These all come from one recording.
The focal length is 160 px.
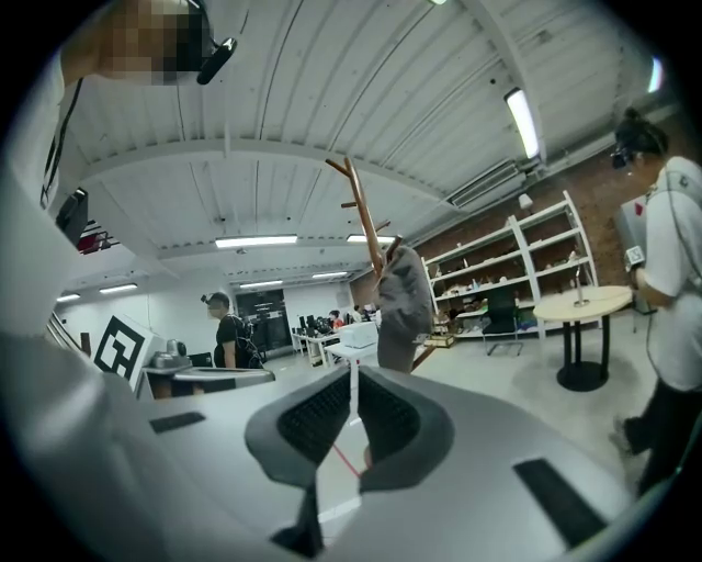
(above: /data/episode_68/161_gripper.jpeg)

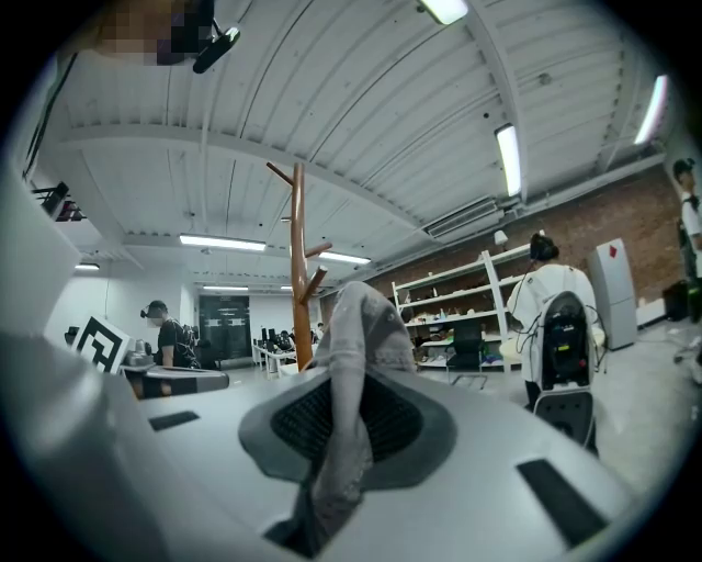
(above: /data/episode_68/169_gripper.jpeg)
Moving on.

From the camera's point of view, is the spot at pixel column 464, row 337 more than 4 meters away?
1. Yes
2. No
2.
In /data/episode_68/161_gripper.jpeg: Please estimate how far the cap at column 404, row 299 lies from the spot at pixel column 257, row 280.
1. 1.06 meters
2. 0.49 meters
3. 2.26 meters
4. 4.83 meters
4.
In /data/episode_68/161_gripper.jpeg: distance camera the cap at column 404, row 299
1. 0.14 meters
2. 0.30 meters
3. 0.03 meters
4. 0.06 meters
2.
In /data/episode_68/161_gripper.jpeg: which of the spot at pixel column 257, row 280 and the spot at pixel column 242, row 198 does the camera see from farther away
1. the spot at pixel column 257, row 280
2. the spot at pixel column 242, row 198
1.
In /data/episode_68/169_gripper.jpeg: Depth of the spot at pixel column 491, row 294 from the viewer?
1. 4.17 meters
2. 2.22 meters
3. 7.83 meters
2.
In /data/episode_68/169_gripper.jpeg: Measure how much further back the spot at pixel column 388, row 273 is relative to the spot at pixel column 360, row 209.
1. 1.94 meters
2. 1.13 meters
1.
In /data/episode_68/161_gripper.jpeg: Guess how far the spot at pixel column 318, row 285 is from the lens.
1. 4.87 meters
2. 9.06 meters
1.
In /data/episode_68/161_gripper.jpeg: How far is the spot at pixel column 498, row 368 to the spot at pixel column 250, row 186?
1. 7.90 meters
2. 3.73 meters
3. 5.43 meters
2.
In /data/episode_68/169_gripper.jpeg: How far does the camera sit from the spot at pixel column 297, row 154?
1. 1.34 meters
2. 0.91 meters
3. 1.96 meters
1.
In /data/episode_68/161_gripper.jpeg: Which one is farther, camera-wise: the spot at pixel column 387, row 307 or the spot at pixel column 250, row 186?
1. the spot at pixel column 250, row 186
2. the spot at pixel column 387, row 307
1.
